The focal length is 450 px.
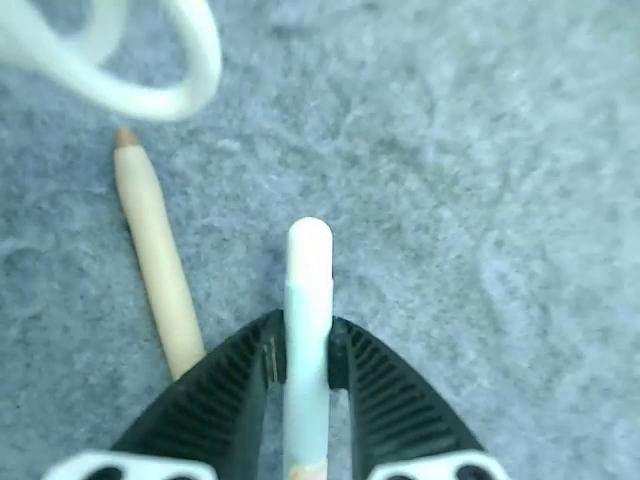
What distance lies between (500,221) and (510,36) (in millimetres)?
53

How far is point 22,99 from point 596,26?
0.534ft

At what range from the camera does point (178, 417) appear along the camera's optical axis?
8.6 cm

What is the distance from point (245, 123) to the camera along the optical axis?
0.128 metres

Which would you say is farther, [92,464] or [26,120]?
[26,120]

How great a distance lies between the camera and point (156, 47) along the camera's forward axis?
0.124m

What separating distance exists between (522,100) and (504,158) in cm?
1.7

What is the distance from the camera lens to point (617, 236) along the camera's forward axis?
0.140m

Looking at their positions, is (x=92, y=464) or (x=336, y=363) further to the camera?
(x=336, y=363)

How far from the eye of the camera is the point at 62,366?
136 mm

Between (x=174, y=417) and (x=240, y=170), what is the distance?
0.070 metres

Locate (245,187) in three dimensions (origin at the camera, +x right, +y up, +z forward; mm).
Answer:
(-25, 15, 131)

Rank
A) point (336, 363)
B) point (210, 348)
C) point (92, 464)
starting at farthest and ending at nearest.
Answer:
point (210, 348)
point (336, 363)
point (92, 464)

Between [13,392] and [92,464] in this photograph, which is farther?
[13,392]

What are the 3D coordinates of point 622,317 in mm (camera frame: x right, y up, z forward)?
(93, -25, 144)

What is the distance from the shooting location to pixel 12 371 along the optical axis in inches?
5.32

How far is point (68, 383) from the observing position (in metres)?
0.137

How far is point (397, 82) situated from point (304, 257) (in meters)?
0.057

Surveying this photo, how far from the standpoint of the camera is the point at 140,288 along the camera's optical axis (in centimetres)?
13.4

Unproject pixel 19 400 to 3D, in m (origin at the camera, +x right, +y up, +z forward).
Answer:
(-0.095, -0.049, 0.136)

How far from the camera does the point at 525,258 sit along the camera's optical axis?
13.9cm

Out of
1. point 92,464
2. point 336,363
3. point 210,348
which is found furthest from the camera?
point 210,348

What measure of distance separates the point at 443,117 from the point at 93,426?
0.462 ft
